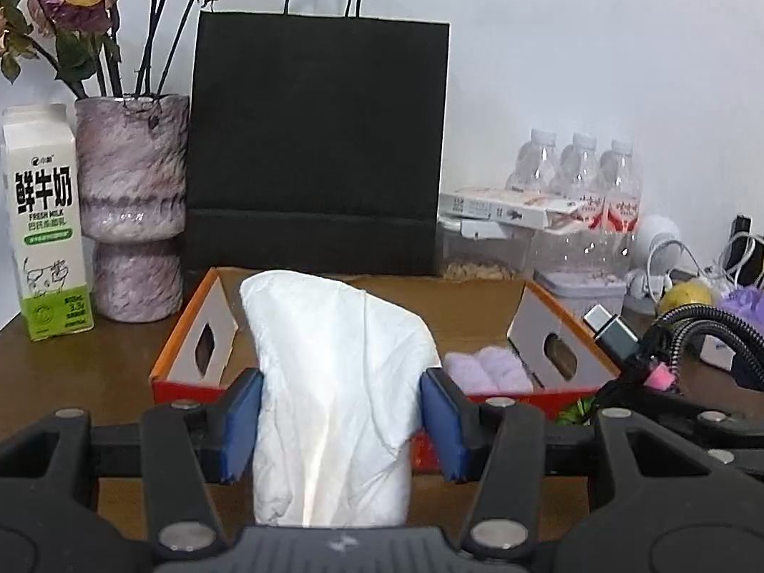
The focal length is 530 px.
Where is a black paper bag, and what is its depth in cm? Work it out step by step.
Pixel: (320, 145)
Opposite edges: (189, 134), (442, 145)
Apparent size = √((442 − 189)² + (145 − 134)²) = 253 px
Actual size ≈ 25.1 cm
Depth = focal length × actual size ÷ apparent size = 530 × 25.1 ÷ 253 = 52.6 cm
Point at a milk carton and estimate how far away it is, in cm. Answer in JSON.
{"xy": [48, 224], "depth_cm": 46.2}
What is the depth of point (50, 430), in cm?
8.5
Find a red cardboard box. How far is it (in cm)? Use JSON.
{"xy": [198, 345], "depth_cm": 40.6}
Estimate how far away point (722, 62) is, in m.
0.63
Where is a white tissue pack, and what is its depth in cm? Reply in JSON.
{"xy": [338, 395], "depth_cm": 14.4}
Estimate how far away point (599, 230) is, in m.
0.63
